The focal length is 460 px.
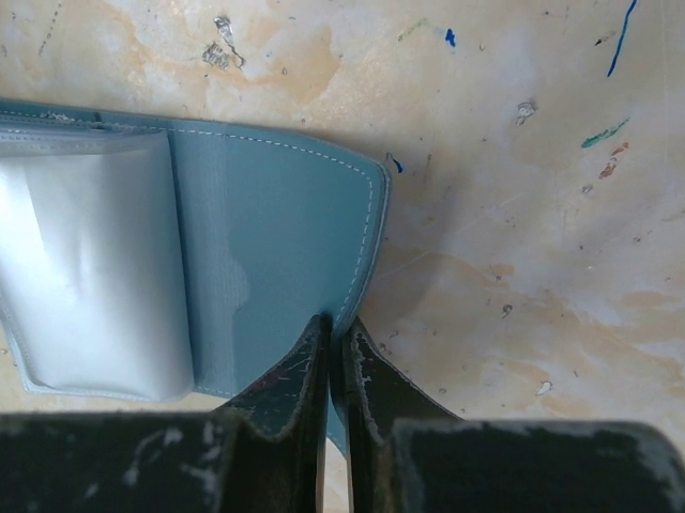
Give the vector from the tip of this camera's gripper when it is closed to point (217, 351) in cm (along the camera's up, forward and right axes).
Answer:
(-1.3, 2.0, -4.4)

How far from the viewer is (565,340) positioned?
0.444 feet

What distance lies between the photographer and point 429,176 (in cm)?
12.7

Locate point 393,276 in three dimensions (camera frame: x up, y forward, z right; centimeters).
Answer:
(-0.6, 14.2, 1.6)

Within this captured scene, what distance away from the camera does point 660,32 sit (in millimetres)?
101

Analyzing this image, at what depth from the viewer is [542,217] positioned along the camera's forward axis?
0.405ft

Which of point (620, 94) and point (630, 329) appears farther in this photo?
point (630, 329)

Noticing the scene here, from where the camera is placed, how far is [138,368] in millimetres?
155

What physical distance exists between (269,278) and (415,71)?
0.08m

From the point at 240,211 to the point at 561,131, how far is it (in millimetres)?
93

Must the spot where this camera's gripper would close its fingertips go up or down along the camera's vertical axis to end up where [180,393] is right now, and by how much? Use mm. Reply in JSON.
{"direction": "down", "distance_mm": 28}

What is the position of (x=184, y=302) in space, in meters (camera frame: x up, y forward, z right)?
(-0.016, 0.160, -0.054)

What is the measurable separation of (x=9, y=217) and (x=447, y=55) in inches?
4.79

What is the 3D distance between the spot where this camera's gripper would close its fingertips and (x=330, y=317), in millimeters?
8

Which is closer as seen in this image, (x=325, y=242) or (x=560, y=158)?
(x=560, y=158)

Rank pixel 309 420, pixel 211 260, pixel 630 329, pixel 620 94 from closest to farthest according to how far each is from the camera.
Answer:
pixel 309 420
pixel 620 94
pixel 630 329
pixel 211 260

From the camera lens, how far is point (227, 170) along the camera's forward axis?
0.457ft

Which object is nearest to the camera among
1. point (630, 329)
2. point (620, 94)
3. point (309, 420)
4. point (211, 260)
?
point (309, 420)

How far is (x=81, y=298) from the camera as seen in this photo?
138mm

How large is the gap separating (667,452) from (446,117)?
0.332 feet

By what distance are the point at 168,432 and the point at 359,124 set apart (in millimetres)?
107

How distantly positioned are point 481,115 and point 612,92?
3.0cm

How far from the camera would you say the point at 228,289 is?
0.16m

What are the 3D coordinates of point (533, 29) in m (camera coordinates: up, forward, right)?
(0.053, 0.107, 0.045)

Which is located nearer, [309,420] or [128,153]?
[309,420]

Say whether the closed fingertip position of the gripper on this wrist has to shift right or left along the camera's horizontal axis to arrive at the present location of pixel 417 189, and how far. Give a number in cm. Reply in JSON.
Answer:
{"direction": "right", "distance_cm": 2.2}

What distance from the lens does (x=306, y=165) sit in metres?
0.13
